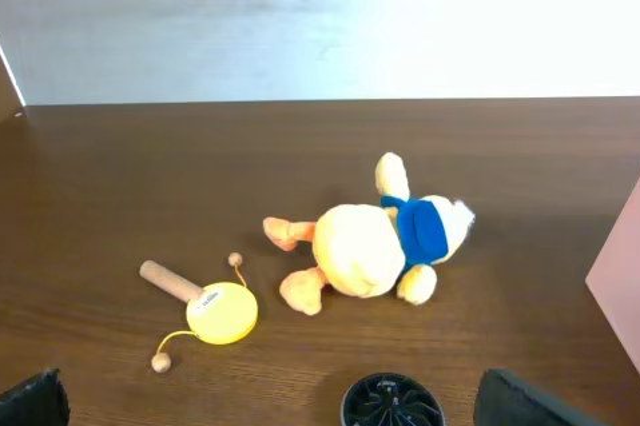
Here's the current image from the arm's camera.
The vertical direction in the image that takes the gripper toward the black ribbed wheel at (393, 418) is down.
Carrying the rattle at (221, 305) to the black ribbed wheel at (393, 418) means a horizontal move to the right in the frame.
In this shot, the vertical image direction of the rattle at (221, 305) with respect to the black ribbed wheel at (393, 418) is up.
